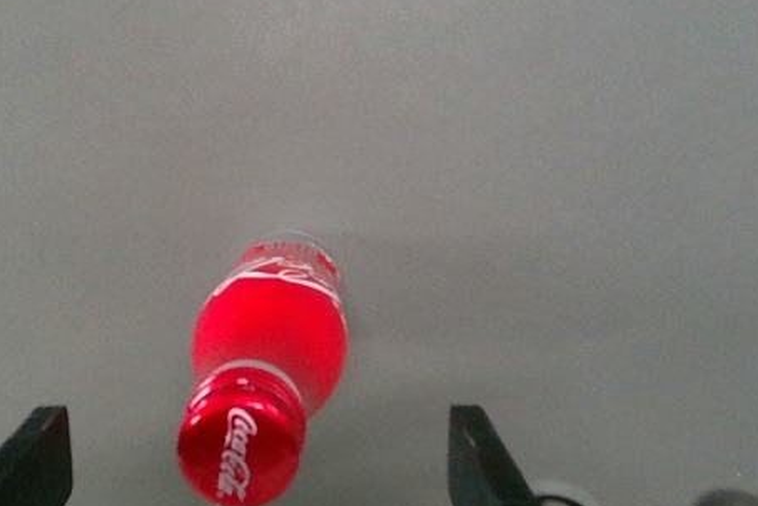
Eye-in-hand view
**Tell me how wide the red cap @ column 242, row 428 is. (in m) Format: JSON**
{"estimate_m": 0.025}

**Nearer to camera: the red cap @ column 242, row 428, or the coke bottle @ column 269, row 336? Format: JSON**
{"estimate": "red cap"}

**I'd like to know the distance between the red cap @ column 242, row 428 and the coke bottle @ column 269, row 336. (in m) Format: JSON**
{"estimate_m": 0.045}

